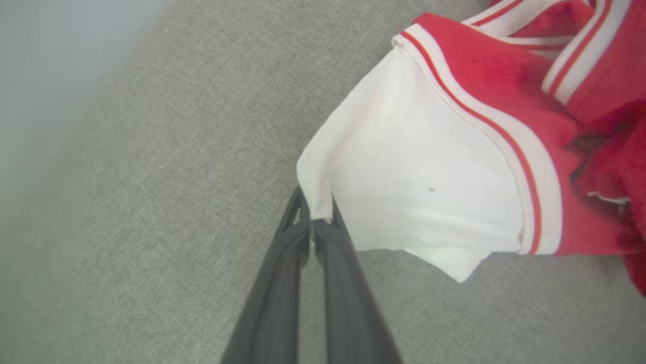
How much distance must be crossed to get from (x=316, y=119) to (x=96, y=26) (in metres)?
0.342

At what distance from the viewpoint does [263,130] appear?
172 mm

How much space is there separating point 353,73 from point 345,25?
40mm

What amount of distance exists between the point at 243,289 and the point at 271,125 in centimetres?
11.0

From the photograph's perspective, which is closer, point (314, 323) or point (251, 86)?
point (314, 323)

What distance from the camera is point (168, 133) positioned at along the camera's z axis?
0.183 m

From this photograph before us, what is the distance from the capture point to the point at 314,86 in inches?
6.83

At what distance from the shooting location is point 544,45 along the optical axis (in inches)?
5.86

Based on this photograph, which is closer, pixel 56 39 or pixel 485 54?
pixel 485 54

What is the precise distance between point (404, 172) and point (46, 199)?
0.279 metres

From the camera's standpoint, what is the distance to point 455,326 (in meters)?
0.146

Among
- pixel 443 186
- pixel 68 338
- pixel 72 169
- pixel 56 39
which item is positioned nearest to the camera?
pixel 443 186

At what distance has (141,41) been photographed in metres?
0.208

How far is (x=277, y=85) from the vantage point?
6.98 inches

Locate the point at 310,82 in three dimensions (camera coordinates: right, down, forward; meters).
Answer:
(-0.008, -0.065, 0.174)

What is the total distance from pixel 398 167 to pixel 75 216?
0.240 meters

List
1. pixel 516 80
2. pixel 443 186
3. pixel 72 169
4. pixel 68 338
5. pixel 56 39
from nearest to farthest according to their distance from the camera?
1. pixel 443 186
2. pixel 516 80
3. pixel 68 338
4. pixel 72 169
5. pixel 56 39

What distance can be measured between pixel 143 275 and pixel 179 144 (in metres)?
0.094

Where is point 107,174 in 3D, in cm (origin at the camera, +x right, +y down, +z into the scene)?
(-16.4, 0.0, 18.5)

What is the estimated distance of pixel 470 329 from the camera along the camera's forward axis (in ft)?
0.476

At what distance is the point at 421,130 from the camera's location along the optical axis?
0.130m

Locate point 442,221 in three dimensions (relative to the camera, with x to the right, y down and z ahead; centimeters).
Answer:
(6.2, 2.4, 12.4)

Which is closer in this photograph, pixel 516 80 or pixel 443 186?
pixel 443 186
